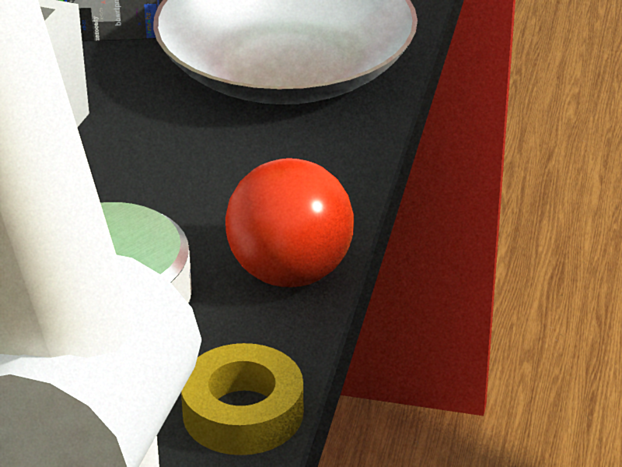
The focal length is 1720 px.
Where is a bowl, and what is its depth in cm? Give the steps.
Location: (284, 44)
Edges: (165, 52), (403, 52)
Apparent size = 403 − 165 = 238 px
Physical size ≈ 14.2 cm
Distance = focal length × physical size / apparent size = 1720 × 14.2 / 238 = 102.6 cm
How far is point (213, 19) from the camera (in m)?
1.105
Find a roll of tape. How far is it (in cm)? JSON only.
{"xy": [243, 421], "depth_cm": 79.5}
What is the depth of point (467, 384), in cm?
176.8
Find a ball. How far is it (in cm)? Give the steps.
Location: (289, 222)
Edges: (225, 222), (353, 222)
Apparent size = 353 − 225 = 128 px
Physical size ≈ 6.5 cm
Distance = focal length × physical size / apparent size = 1720 × 6.5 / 128 = 87.3 cm
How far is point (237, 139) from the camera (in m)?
1.018
